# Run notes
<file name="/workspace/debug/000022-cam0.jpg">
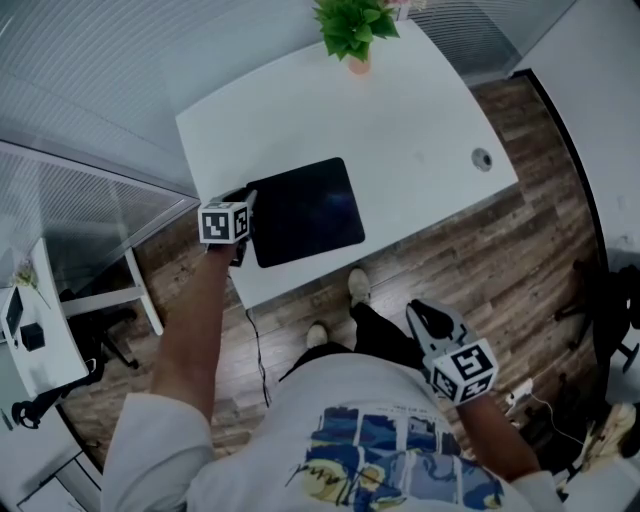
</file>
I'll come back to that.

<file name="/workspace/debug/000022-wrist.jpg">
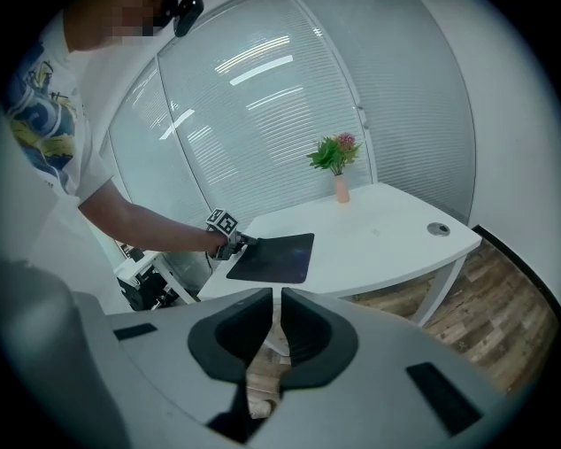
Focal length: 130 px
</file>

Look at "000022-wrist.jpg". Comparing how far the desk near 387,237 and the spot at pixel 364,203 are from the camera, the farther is the spot at pixel 364,203.
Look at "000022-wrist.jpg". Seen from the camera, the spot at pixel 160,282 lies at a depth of 43.5 inches.
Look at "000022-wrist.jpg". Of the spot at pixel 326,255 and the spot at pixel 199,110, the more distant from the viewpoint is the spot at pixel 199,110.
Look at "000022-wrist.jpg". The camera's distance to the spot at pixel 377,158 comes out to 23.9 inches.
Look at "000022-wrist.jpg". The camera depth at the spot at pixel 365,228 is 15.0 inches.
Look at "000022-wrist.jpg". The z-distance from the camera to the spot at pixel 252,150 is 28.1 inches.
